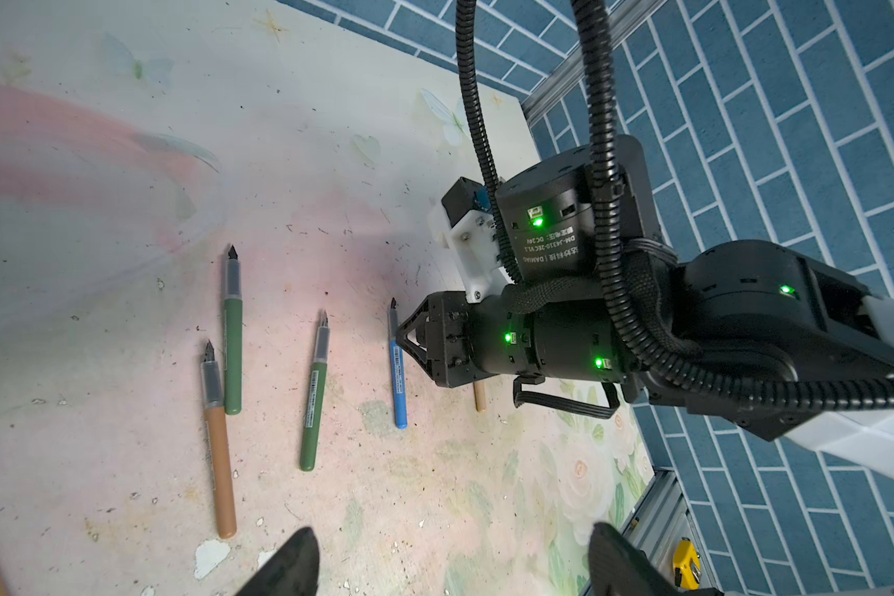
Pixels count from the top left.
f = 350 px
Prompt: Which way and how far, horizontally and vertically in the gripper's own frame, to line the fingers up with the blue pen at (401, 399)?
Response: left 4.9 cm / down 10.9 cm

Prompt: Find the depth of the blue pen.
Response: 32.2 cm

